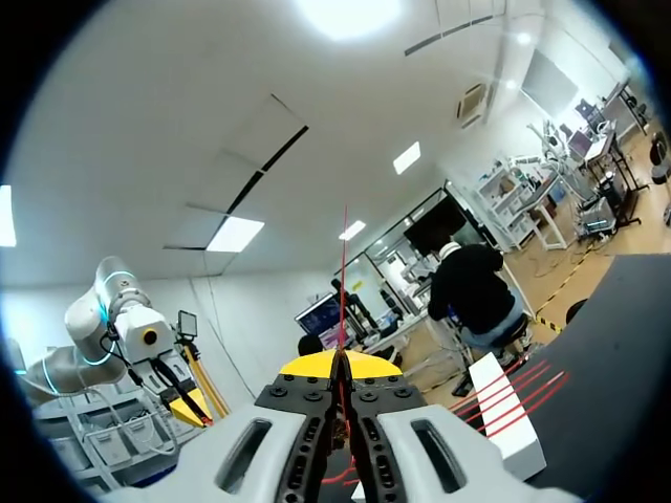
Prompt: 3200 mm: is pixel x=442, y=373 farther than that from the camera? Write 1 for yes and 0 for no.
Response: 0

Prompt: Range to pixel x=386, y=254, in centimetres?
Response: 584 cm.

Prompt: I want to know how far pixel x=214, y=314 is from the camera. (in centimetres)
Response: 247 cm.

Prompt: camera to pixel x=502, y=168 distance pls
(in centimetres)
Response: 340 cm.

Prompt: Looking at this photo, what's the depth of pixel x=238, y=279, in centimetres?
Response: 334 cm.

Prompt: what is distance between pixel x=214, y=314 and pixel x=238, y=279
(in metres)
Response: 0.96 m.

